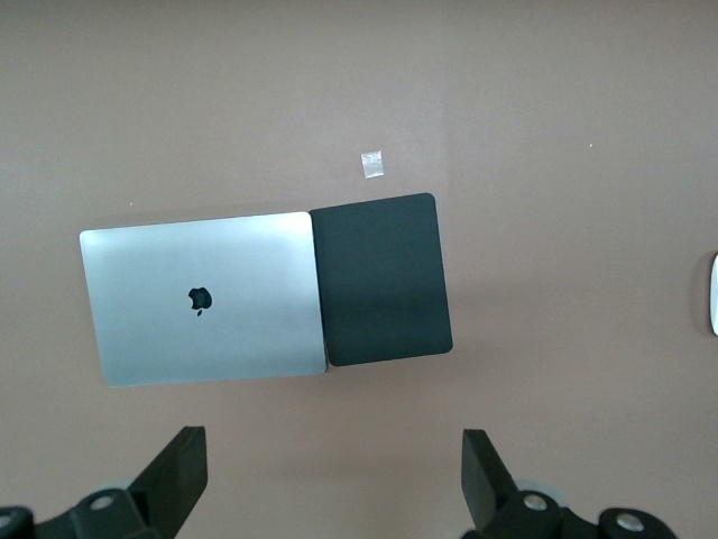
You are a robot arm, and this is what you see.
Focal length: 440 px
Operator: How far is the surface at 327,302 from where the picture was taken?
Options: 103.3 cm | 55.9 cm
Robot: 55.9 cm
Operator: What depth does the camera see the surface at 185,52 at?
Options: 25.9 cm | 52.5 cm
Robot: 52.5 cm
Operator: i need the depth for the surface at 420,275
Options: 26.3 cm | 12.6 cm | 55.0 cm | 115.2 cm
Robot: 55.0 cm
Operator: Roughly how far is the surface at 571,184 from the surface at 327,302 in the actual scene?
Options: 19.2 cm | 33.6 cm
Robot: 33.6 cm
